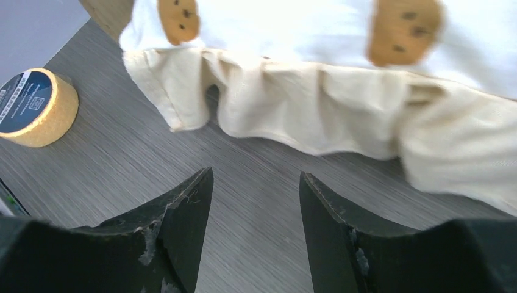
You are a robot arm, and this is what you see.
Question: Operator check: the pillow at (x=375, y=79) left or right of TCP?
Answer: Right!

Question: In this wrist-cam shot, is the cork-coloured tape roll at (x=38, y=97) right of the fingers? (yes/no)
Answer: no

